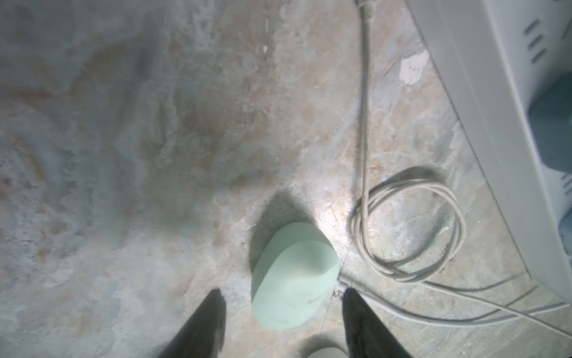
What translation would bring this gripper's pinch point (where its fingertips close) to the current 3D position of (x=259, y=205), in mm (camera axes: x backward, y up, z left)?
(-23, 38, 13)

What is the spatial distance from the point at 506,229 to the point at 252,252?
0.674 ft

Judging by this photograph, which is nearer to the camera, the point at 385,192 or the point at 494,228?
the point at 385,192

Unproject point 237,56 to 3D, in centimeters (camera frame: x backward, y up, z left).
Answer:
(-9.2, 5.5, 2.1)

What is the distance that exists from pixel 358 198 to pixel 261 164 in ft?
0.217

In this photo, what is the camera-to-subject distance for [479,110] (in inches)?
4.16

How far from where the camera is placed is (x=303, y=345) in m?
0.166

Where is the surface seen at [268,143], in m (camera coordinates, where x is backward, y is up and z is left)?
(-0.108, 0.020, 0.007)

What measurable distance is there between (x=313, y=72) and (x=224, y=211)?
0.085m

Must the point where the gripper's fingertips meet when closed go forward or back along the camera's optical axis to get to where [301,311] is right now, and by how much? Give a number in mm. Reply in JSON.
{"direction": "forward", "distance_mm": 20}

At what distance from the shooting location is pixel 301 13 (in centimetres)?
9.1

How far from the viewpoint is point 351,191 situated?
126 millimetres

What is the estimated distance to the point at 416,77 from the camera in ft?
0.360

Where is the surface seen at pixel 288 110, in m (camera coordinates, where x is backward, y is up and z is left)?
(-0.104, 0.035, -0.003)

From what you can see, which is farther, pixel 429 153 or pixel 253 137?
pixel 429 153

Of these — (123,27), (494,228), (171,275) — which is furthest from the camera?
(494,228)

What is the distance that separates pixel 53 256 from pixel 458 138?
0.244 meters

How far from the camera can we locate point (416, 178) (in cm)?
13.1

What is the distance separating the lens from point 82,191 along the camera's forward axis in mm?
99

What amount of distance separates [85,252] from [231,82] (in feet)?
0.382

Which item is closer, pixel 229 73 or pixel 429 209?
pixel 229 73

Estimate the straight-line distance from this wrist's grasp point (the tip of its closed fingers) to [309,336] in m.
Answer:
0.098

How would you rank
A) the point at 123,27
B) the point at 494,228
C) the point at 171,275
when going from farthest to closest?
the point at 494,228, the point at 171,275, the point at 123,27

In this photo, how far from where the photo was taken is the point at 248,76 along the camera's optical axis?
3.77 inches

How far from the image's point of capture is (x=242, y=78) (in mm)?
96

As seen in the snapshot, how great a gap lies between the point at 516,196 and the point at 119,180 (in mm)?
234

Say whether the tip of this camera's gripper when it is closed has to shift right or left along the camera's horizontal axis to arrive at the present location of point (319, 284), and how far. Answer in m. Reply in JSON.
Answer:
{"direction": "right", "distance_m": 0.020}
